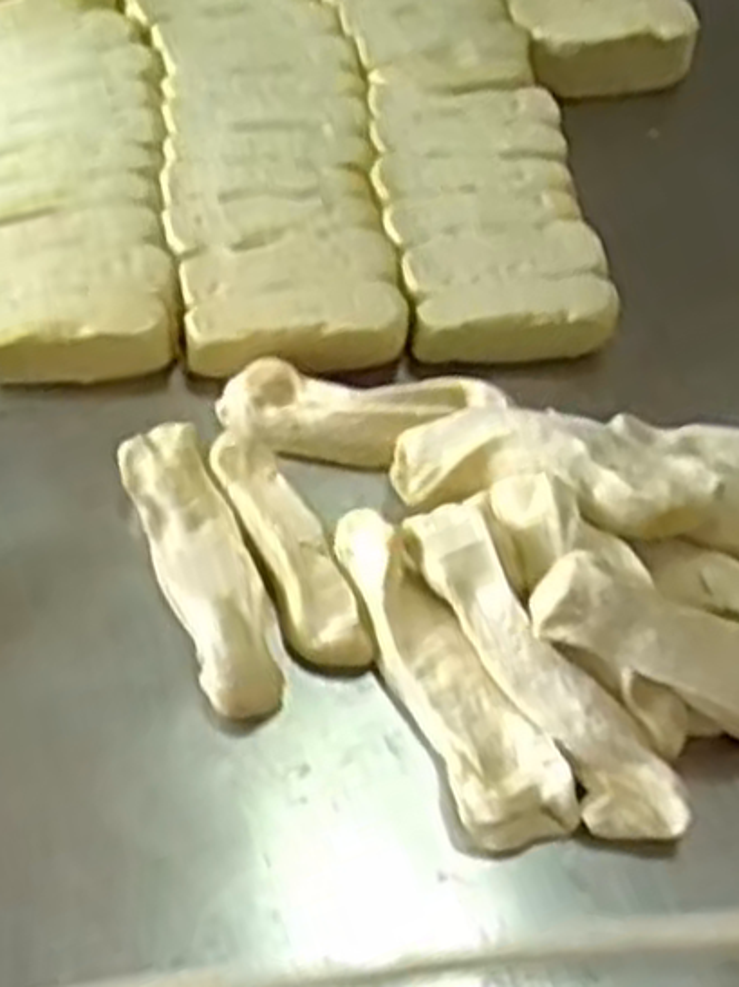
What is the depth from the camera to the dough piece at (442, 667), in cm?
52.9
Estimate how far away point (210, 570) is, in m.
0.55
